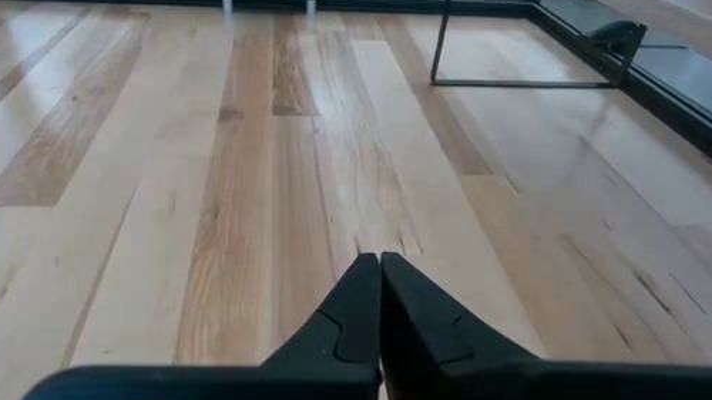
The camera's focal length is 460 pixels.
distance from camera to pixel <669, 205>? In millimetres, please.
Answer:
Pixel <669, 205> sits about 336 mm away.
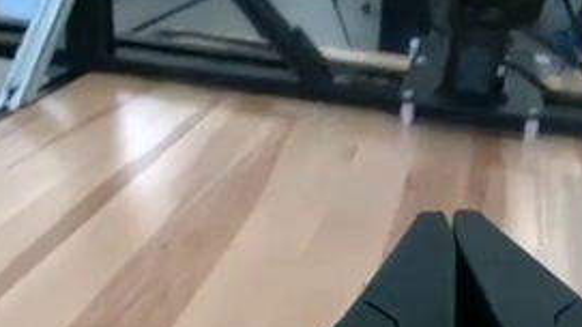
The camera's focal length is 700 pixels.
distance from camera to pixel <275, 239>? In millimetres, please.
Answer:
Pixel <275, 239> sits about 423 mm away.
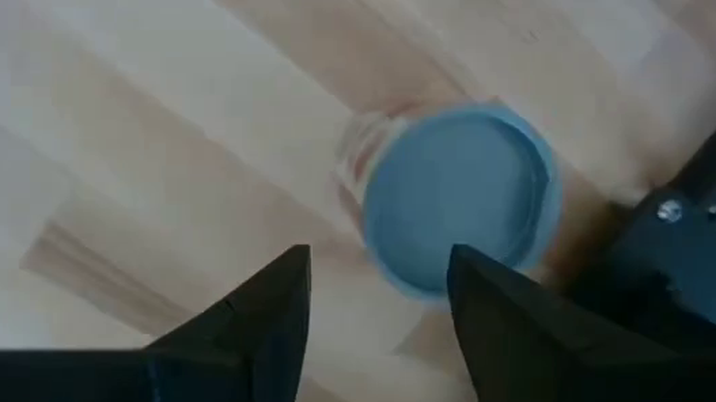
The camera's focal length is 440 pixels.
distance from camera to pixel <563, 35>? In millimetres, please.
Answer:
Pixel <563, 35> sits about 192 mm away.
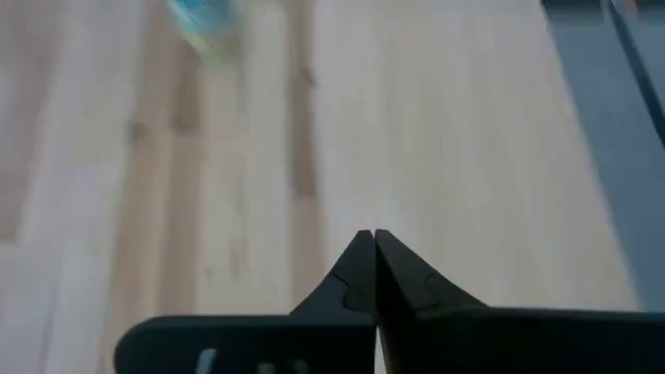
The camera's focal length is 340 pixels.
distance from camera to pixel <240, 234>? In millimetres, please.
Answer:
Pixel <240, 234> sits about 347 mm away.
